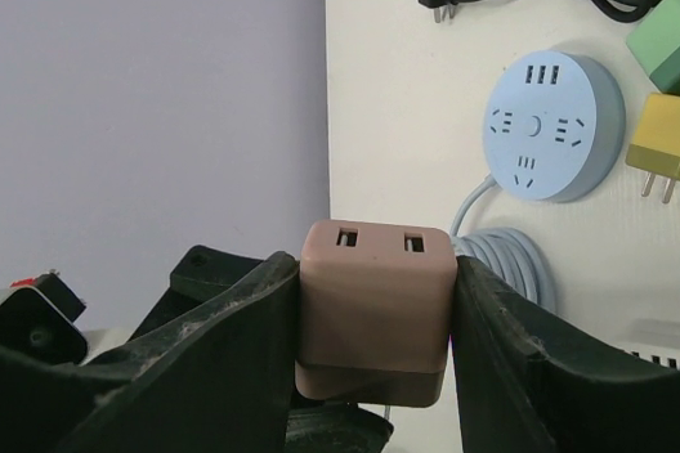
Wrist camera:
### If the camera were centred on the dusty-pink two-port USB plug @ 375,310 and should pan to centre the round blue socket, which pan direction would be an error, right or left?
A) left
B) right
A

### Of the dusty-pink two-port USB plug @ 375,310 and the yellow plug @ 678,140, is the yellow plug @ 678,140 the one that isn't nearer the camera?
A) no
B) yes
B

### Should a planner that only sees the left half of the picture be able to grasp the round blue socket?
A) yes
B) no
B

### If the dusty-pink two-port USB plug @ 375,310 were mistakenly moved to exactly where the yellow plug @ 678,140 is, would it shift to the right or left?
A) left
B) right
B

### Which half of a non-mirrored copy of this photo contains the yellow plug @ 678,140, right or left?
A) right
B) left
A

### Assuming the dusty-pink two-port USB plug @ 375,310 and the round blue socket were identical in real size, which would cover more pixels, the dusty-pink two-port USB plug @ 375,310 or the round blue socket?
A) the round blue socket
B) the dusty-pink two-port USB plug
B

